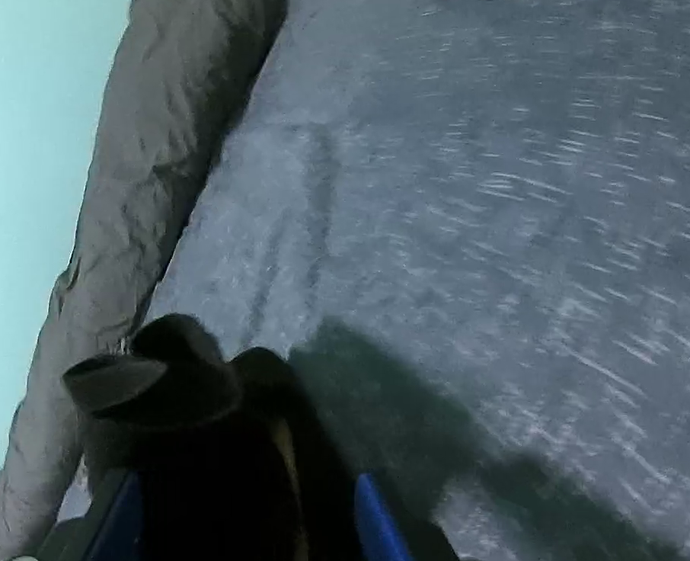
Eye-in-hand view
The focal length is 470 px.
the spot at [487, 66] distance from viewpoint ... 23.7 centimetres
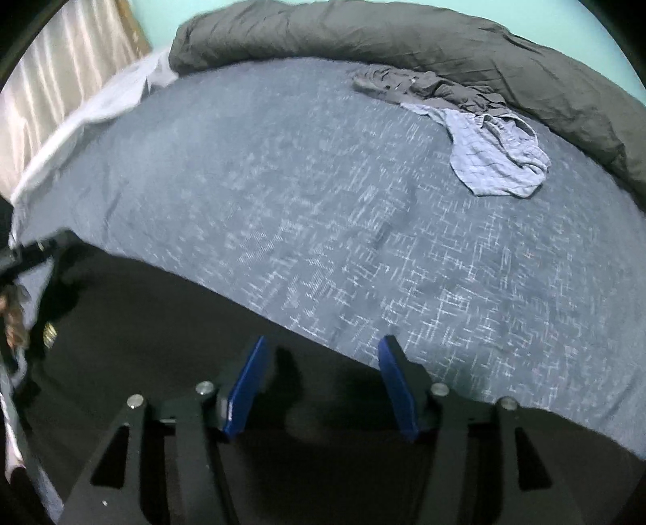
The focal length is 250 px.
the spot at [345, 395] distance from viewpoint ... 12.6 centimetres
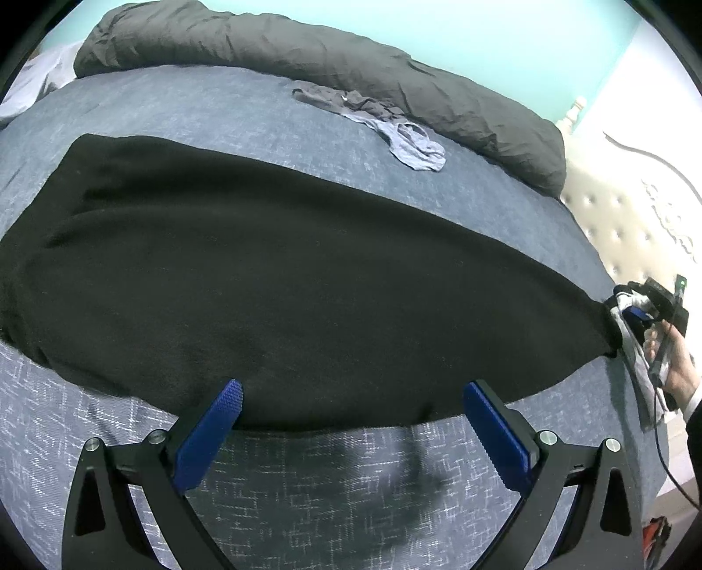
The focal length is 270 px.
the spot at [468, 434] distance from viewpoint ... 18.2 centimetres
